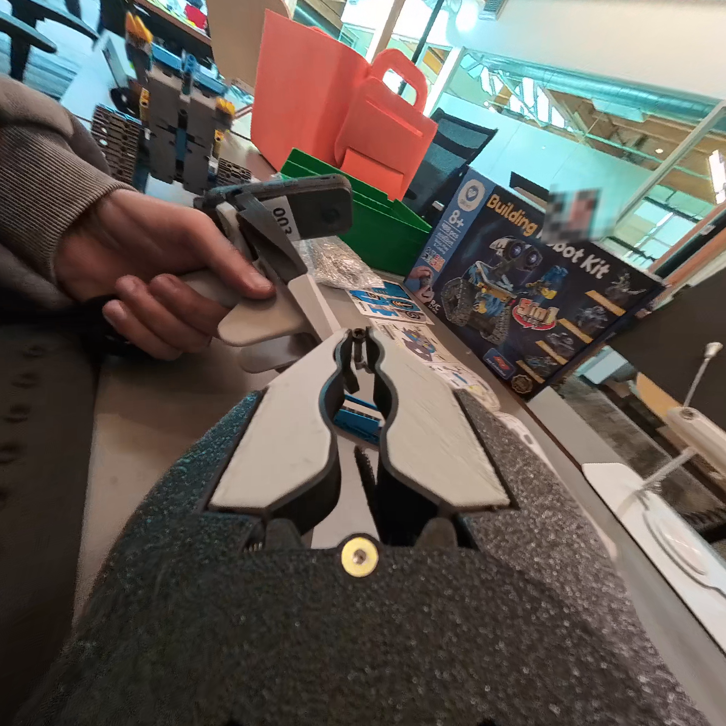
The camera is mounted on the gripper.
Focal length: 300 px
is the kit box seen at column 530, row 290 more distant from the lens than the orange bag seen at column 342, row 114 no
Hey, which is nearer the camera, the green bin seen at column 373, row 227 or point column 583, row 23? the green bin seen at column 373, row 227
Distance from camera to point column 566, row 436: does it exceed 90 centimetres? no
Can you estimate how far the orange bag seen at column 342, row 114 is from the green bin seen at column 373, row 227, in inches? 10.5 inches
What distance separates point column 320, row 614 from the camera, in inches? 1.8 inches
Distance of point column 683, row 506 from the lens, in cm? 220.9 centimetres
